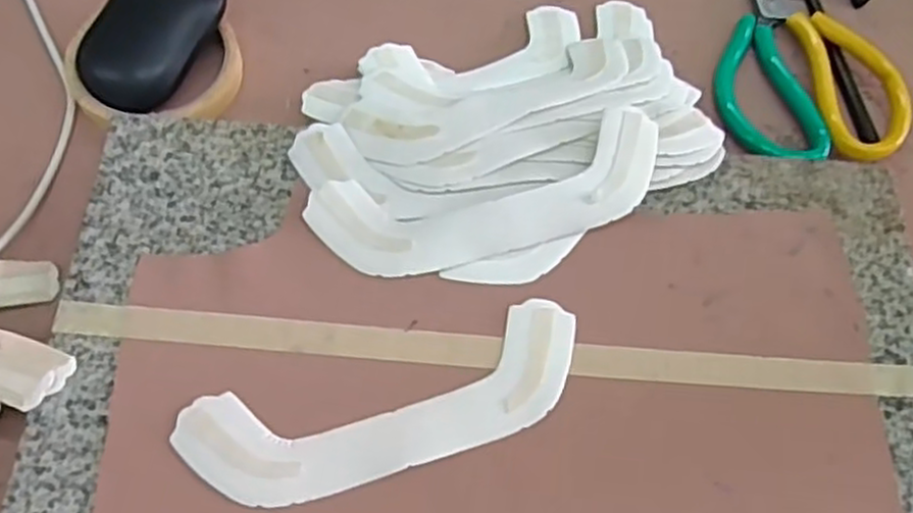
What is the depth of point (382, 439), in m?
0.32
